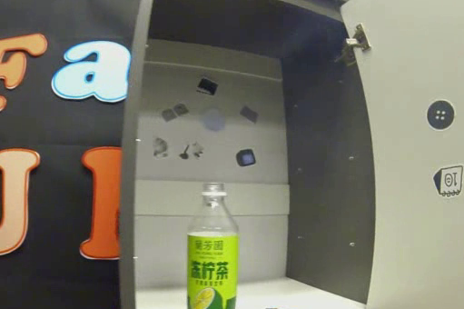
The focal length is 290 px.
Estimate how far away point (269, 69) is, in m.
0.678
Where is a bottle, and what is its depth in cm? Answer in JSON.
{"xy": [214, 233], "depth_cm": 32.3}
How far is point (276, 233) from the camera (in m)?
0.636
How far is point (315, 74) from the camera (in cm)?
53.1
